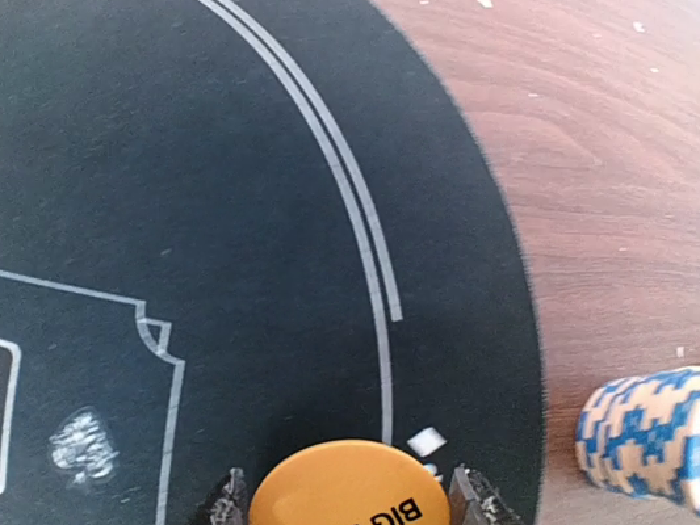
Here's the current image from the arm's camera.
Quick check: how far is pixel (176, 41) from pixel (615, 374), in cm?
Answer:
approx. 19.4 cm
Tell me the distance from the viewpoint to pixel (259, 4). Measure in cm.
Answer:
approx. 14.8 cm
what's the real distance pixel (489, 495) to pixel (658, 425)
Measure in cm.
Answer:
approx. 5.4 cm
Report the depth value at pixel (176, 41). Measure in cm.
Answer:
approx. 13.7 cm
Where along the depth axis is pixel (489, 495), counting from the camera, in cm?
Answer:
approx. 7.8 cm
